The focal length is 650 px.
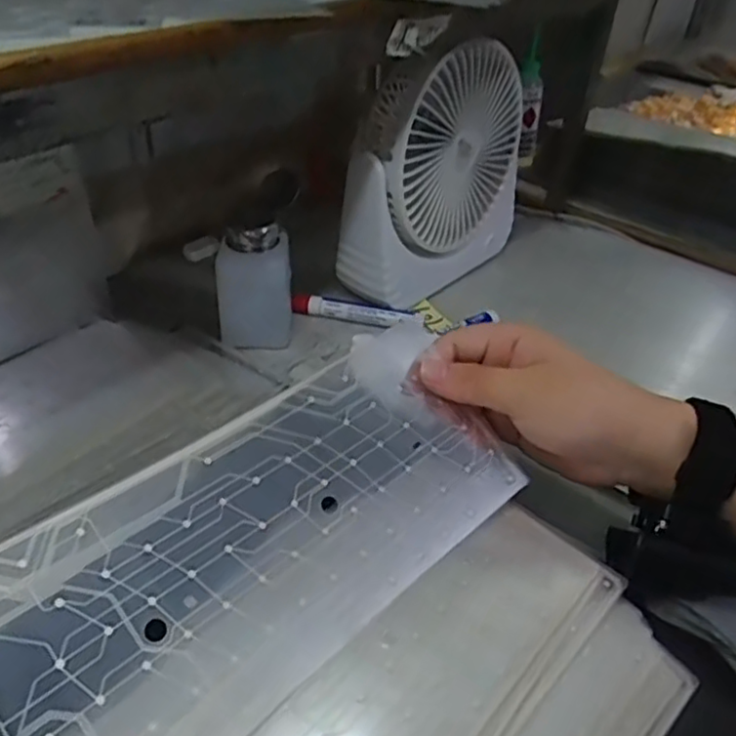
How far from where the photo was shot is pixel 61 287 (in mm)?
475

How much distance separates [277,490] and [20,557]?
0.109 meters

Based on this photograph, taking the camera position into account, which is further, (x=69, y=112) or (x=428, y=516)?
(x=428, y=516)

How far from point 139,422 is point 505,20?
390 millimetres

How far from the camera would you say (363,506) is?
0.319 metres

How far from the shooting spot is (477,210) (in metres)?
0.594

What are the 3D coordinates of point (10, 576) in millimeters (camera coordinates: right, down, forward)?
(-130, 76, 237)

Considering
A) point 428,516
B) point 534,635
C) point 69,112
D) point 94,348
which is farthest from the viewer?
point 94,348

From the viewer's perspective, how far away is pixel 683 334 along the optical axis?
2.199ft

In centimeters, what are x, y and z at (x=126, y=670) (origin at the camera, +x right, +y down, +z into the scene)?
(-9.0, 11.2, 24.2)

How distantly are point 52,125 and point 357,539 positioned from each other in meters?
0.219

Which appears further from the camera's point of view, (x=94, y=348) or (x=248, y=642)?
(x=94, y=348)

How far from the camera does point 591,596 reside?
0.319 m

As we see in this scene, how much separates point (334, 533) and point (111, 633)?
10.4 cm

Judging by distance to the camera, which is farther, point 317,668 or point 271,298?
point 271,298

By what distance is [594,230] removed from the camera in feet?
2.393

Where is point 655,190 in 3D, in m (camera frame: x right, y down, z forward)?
(0.325, -0.200, 0.735)

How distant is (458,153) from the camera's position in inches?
21.07

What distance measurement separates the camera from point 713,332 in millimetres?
655

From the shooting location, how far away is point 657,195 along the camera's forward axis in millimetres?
732

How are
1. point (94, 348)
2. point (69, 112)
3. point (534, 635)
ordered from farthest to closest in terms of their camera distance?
point (94, 348) > point (534, 635) > point (69, 112)

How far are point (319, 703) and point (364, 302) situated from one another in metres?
0.351

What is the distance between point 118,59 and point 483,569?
0.913 feet
